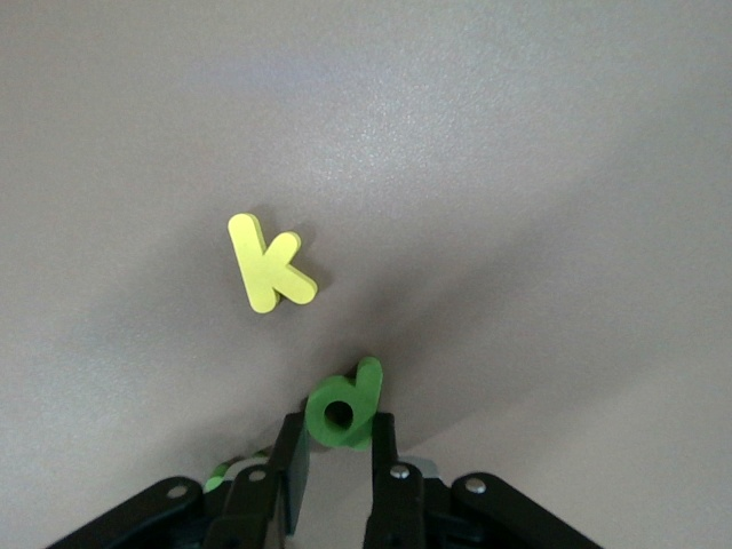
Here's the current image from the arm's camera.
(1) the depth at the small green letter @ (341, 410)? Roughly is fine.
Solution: 6 inches
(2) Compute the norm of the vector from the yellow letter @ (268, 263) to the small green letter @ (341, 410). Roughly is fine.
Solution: 2 inches
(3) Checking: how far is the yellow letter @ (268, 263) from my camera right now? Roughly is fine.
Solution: 6 inches
